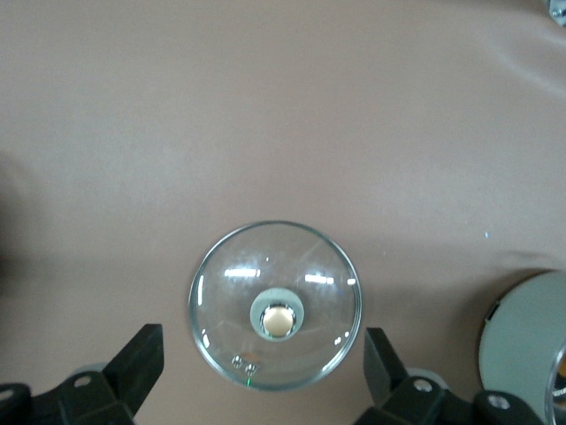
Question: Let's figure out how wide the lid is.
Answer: About 24.2 cm, judging by the image.

